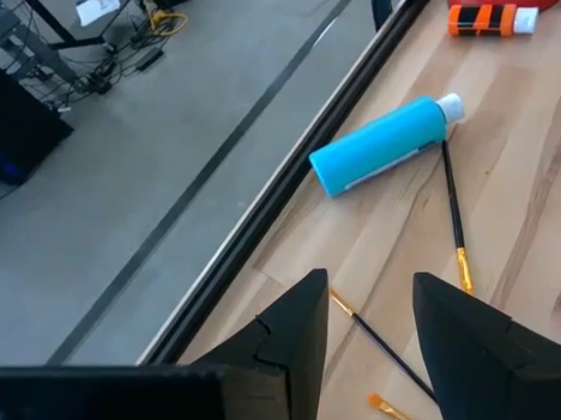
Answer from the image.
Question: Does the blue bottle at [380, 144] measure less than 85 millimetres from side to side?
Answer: yes

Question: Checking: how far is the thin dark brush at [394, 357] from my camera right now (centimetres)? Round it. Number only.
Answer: 31

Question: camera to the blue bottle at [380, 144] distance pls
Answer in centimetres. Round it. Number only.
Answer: 38

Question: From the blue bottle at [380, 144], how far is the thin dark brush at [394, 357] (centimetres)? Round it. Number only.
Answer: 20

